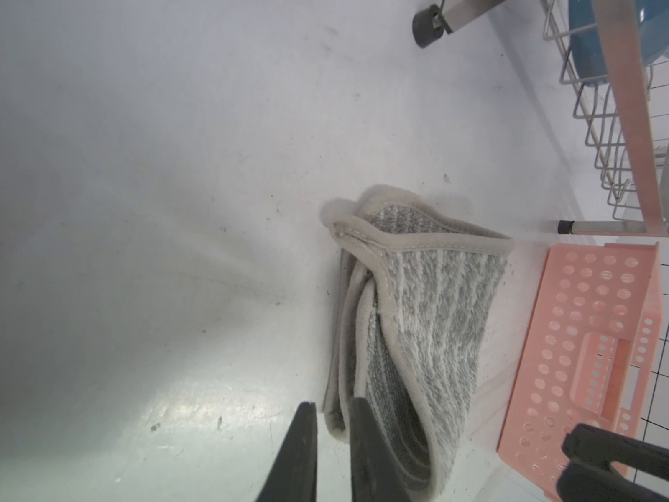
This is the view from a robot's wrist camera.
fingertip approach offset of the pink basket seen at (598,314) (centimeters) = 16.1
the fabric seen at (422,264) ahead of fingertips along the gripper's pointing direction (centimeters) = 6.5
shift to point the gripper at the fabric seen at (422,264) (centimeters; positive means right and down) = [+5.6, -1.6]
the pink basket lateral offset relative to the gripper (centimeters; use signs: + is right) = +28.4
